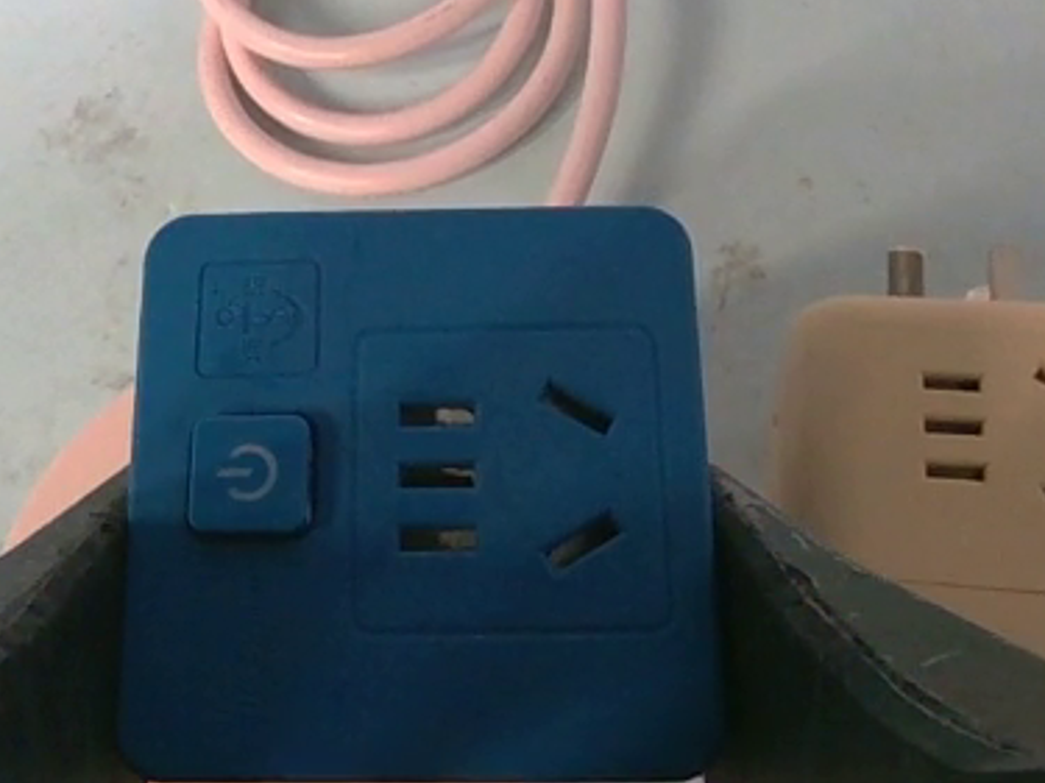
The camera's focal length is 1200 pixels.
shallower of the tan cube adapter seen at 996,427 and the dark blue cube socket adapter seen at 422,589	the dark blue cube socket adapter
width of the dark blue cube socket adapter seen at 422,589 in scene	5.8 cm
